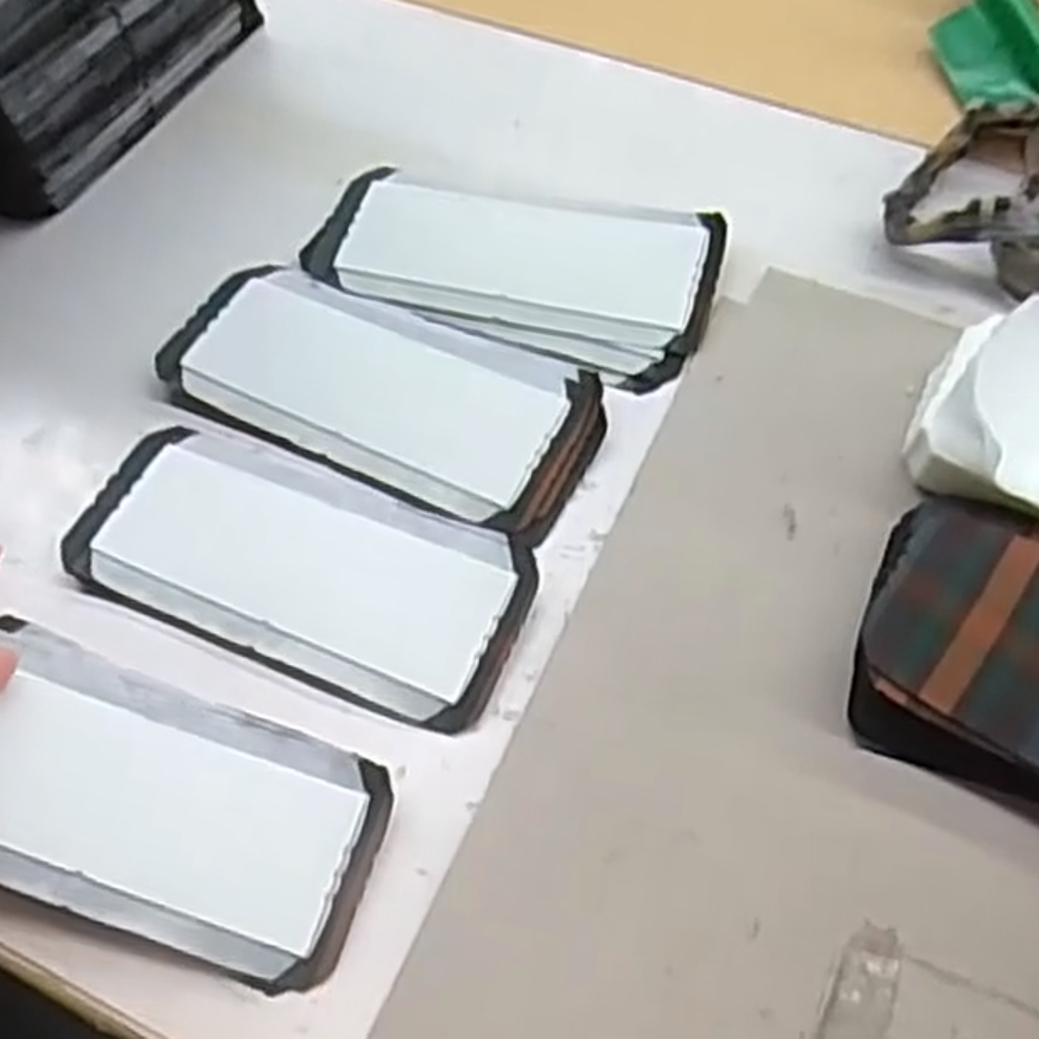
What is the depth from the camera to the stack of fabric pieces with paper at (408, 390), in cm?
47.6
